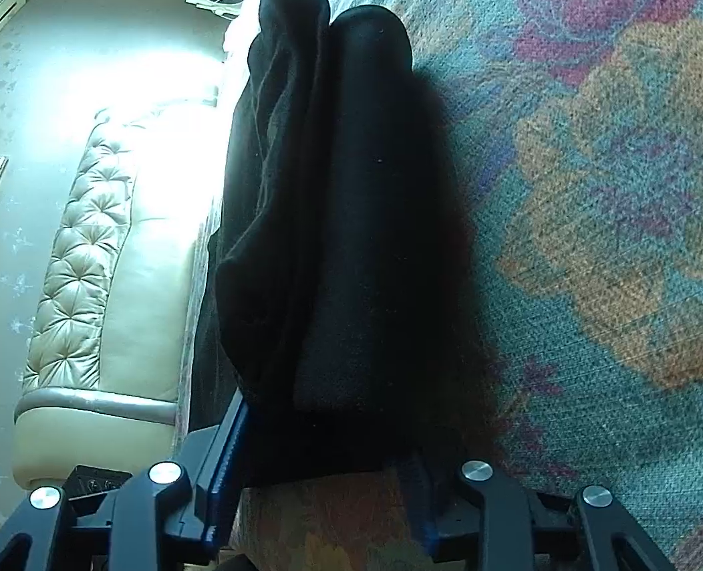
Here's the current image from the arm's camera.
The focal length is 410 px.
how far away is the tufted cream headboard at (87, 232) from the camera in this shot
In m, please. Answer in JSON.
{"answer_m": 1.266}
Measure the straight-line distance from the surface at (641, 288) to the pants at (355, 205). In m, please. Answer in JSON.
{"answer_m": 0.071}
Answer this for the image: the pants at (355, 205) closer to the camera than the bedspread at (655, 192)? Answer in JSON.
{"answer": false}
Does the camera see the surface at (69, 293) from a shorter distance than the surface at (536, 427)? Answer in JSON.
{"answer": false}
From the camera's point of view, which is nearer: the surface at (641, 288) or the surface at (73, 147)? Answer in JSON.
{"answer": "surface at (641, 288)"}
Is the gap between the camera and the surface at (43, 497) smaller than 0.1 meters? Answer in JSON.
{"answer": true}
